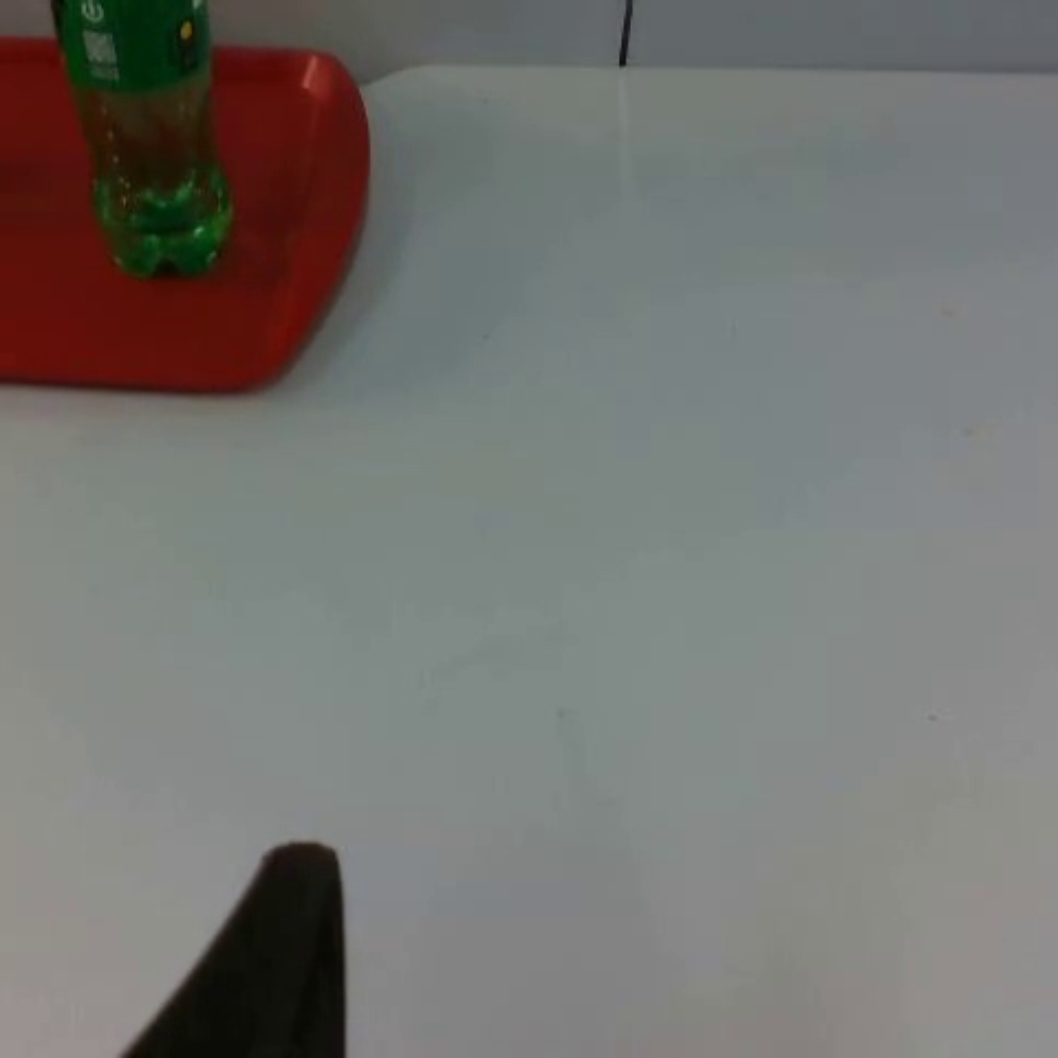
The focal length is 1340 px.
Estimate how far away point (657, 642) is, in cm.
48.4
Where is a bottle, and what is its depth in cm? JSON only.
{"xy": [135, 54], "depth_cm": 52.8}
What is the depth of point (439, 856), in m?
0.431
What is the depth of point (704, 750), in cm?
45.5
